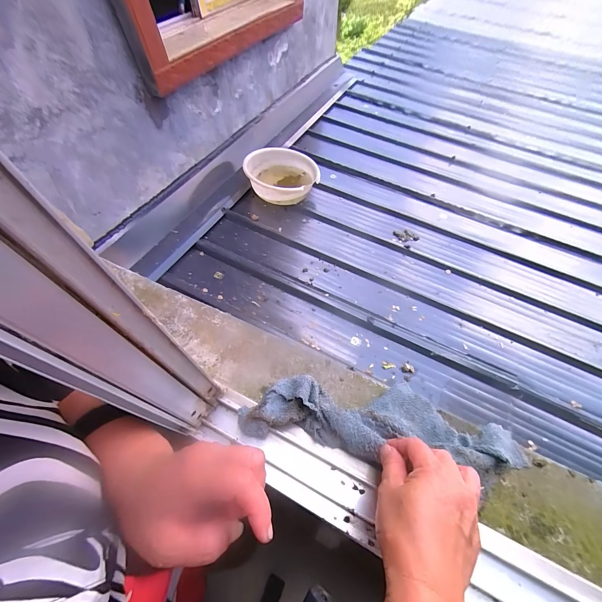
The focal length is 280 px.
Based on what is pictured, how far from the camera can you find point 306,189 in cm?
124.8

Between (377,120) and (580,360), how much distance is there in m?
1.811

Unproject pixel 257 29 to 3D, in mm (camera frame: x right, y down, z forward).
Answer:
(-200, -1261, 1296)

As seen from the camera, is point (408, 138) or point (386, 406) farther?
point (408, 138)

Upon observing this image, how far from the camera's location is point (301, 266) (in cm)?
115.8

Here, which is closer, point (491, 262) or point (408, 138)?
point (491, 262)

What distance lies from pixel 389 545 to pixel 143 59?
130.1cm

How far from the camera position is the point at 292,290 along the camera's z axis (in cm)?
109.3

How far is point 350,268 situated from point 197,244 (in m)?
0.653

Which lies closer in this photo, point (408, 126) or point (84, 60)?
point (84, 60)

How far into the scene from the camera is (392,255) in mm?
1228

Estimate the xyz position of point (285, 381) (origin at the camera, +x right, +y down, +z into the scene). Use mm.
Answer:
(-19, 101, 350)

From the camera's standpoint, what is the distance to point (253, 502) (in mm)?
183

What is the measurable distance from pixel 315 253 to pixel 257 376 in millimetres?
886

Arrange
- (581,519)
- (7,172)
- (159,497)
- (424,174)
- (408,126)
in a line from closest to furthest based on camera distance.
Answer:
(7,172) < (159,497) < (581,519) < (424,174) < (408,126)

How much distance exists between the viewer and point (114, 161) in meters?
1.008

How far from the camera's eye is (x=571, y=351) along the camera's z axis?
3.341ft

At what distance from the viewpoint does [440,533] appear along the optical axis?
19.3 centimetres

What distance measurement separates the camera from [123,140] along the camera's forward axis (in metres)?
1.002

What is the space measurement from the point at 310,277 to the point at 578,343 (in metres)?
1.027

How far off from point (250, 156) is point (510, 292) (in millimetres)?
1292

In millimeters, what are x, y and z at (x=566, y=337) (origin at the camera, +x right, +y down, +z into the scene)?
(995, 138, 1046)

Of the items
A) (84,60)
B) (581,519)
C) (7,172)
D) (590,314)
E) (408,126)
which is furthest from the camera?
(408,126)
